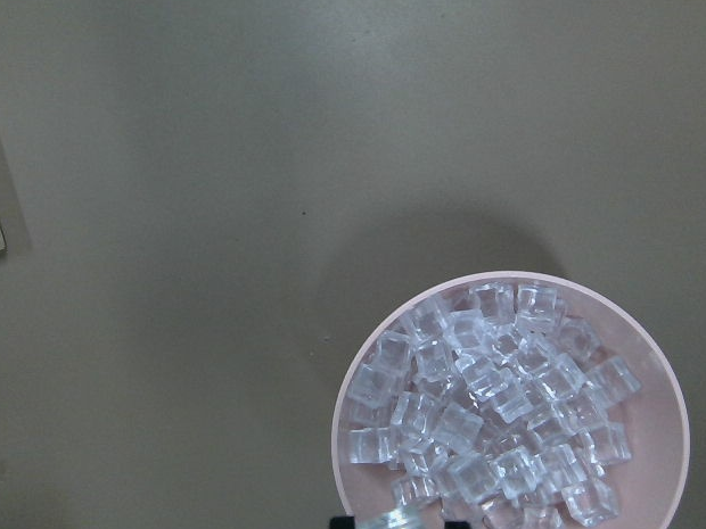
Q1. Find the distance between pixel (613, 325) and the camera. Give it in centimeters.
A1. 30.7

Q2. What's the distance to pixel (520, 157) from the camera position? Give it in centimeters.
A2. 38.0

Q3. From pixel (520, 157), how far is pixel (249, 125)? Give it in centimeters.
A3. 19.9

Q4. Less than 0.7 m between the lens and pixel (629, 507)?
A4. Yes.

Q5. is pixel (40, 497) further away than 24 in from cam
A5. No.

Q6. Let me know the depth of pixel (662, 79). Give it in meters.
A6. 0.371

